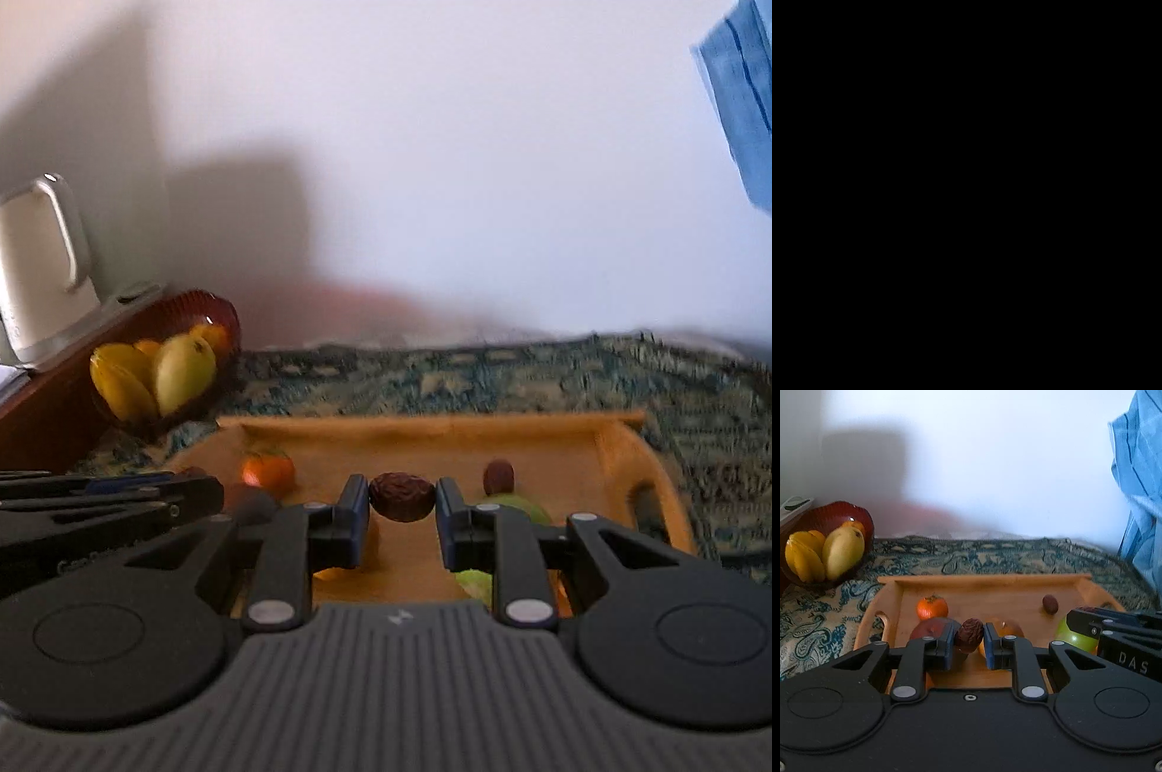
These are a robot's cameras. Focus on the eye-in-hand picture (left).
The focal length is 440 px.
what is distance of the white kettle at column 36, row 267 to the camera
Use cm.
45.0
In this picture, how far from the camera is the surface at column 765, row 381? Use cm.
34.9
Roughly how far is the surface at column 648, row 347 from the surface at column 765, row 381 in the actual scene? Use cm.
15.0
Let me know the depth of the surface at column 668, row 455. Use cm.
29.9
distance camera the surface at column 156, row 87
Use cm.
53.1
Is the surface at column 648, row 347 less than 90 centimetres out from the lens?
yes
